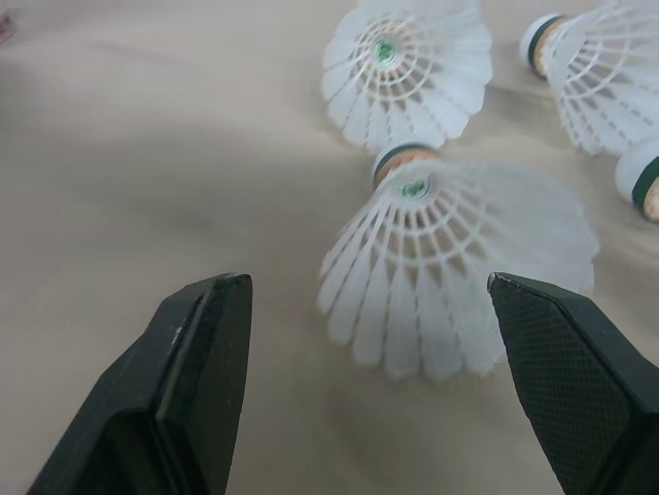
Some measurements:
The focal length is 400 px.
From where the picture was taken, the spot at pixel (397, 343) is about 12.0 centimeters away.
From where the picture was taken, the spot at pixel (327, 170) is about 18.3 centimeters away.
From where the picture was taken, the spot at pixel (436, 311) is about 12.5 centimeters away.
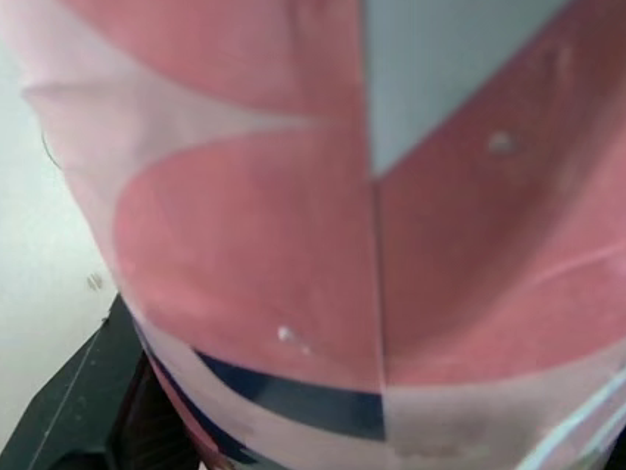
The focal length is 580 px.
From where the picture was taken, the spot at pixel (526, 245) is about 5.1 centimeters away.
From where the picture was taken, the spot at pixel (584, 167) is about 4.9 centimeters away.
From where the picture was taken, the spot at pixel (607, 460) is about 7.3 centimeters away.
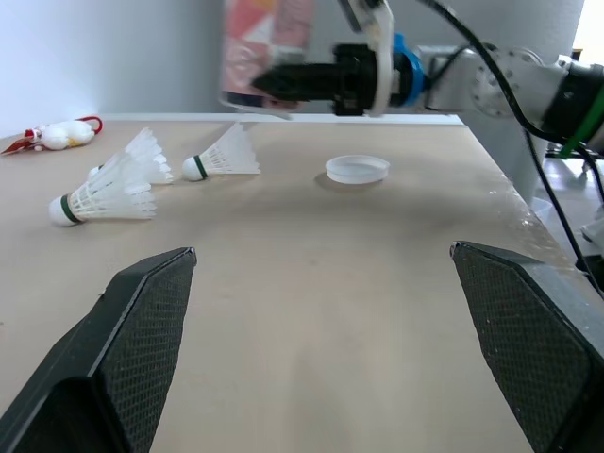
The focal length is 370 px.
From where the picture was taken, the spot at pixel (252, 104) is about 32.3 centimeters away.
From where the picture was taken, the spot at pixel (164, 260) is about 8.7 centimeters away.
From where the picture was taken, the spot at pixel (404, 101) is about 33.7 centimeters away.
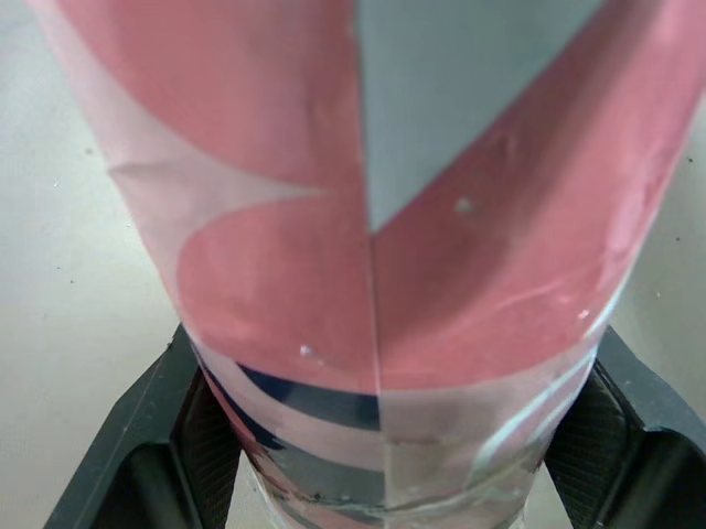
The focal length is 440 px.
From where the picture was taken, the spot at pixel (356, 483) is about 6.0 centimeters away.
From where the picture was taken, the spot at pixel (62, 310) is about 11.8 centimeters away.
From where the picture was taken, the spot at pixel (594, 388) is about 6.4 centimeters away.
